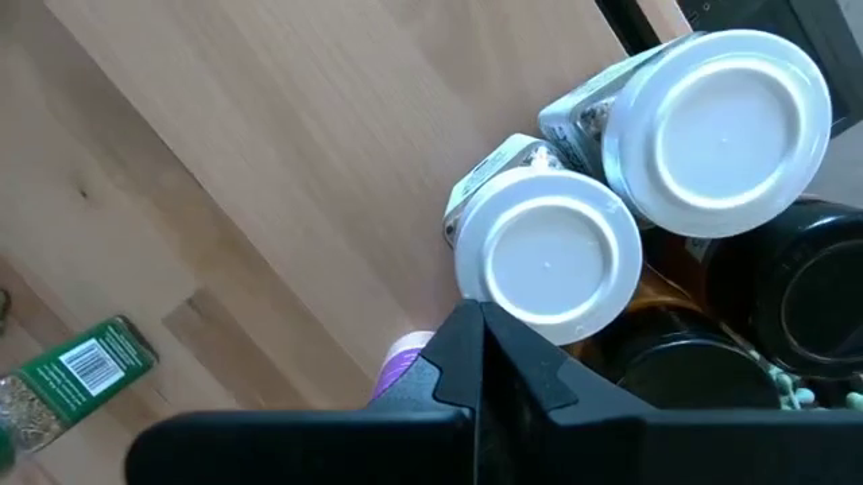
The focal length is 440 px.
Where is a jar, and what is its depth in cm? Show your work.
Position in the image: (58, 388)
Edges: (39, 356), (81, 419)
Size in the image = √((81 - 39)² + (419 - 356)²) = 76 px
Actual size ≈ 4.1 cm
Depth = focal length · actual size / size in the image = 440 · 4.1 / 76 = 23.7 cm
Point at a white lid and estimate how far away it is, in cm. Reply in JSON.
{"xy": [718, 134], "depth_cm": 9.3}
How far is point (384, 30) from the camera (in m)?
0.190
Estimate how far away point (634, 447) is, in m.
0.037
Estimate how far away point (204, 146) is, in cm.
21.0
